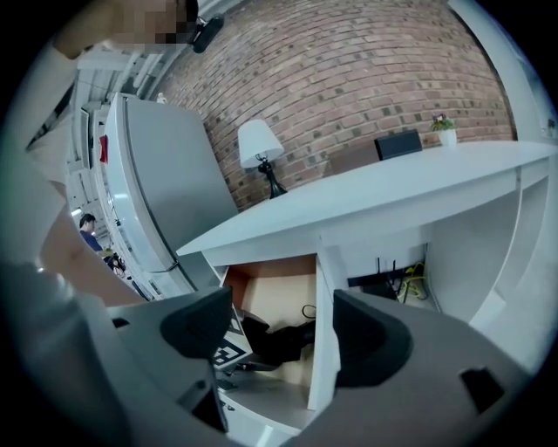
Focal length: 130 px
depth offset point x=276, y=131 relative to point x=170, y=265 (mm)	246
point x=173, y=256/point x=220, y=329 closer to camera	point x=220, y=329
camera range to point x=216, y=208 (mm)	677
depth excess of point x=252, y=174 over point x=324, y=161 (mm)	155
point x=276, y=131 → point x=220, y=329 length (mm)	808
point x=252, y=174 → point x=173, y=256 length (mm)	614
direct distance point x=170, y=265–point x=324, y=161 (mm)	829
